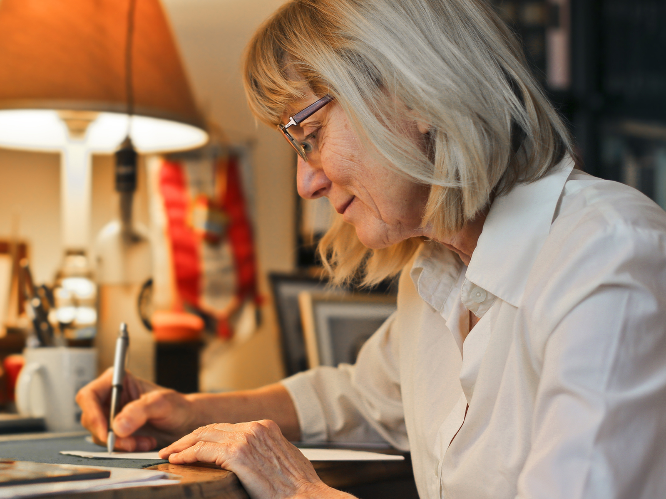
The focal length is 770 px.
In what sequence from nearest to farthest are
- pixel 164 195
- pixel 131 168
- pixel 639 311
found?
1. pixel 639 311
2. pixel 131 168
3. pixel 164 195

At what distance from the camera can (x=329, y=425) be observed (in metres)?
1.09

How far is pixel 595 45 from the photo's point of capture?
2.02 metres

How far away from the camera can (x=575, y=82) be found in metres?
2.03

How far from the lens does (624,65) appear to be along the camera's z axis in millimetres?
2059

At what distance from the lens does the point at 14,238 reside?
60.6 inches

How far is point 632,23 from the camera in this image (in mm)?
2052

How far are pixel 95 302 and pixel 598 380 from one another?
0.90 m

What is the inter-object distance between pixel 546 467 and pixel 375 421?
1.77 ft

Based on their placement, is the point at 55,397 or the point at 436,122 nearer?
the point at 436,122

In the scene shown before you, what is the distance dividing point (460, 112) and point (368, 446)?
0.51m

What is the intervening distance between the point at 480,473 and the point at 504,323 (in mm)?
151

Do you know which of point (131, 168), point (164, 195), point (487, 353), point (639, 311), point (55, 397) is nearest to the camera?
point (639, 311)

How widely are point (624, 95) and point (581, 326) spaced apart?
161 cm

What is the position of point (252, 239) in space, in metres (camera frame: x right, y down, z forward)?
(-0.19, -0.02, 1.84)

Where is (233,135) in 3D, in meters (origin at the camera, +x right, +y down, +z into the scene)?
(-0.24, -0.28, 1.86)

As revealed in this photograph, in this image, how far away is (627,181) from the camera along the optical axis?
210 cm

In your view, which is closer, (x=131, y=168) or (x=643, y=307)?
(x=643, y=307)

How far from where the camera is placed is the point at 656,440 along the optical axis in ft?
1.94

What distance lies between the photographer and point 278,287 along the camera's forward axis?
62.6 inches

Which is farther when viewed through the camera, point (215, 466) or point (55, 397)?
point (55, 397)

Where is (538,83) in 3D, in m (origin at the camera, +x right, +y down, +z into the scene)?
(0.24, -0.19, 0.91)

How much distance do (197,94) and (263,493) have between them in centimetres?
131
